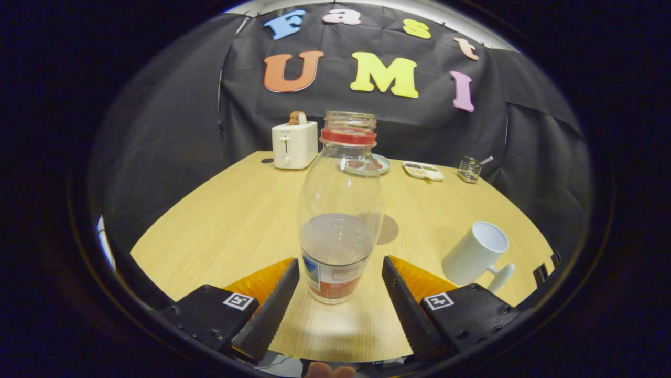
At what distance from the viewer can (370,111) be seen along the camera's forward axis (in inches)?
28.12

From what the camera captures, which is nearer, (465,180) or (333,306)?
(333,306)

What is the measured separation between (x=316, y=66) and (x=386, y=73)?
13.72 inches

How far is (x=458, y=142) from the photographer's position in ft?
2.456

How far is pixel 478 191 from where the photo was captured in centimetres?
50.8

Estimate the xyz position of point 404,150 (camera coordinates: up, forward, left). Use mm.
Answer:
(238, 800, -329)

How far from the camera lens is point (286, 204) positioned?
0.358 m

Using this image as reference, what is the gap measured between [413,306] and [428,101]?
0.939 metres

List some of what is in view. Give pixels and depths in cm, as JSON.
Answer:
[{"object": "bottle", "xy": [340, 210], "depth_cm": 9.6}, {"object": "toaster", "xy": [295, 145], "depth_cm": 51.7}, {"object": "white cup", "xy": [475, 253], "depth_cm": 14.4}, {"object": "round coaster", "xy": [388, 229], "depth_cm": 28.4}]

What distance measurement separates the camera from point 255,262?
0.667ft

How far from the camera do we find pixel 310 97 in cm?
68.8

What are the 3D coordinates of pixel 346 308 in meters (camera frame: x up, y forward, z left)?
(-0.156, 0.150, -0.007)

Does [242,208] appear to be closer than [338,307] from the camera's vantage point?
No

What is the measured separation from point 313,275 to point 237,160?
943 mm

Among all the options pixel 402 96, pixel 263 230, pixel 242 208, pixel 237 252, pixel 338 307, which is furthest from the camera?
pixel 402 96

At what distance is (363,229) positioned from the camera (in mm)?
102

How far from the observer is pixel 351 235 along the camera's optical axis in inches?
3.97

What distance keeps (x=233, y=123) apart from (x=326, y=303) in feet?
3.267
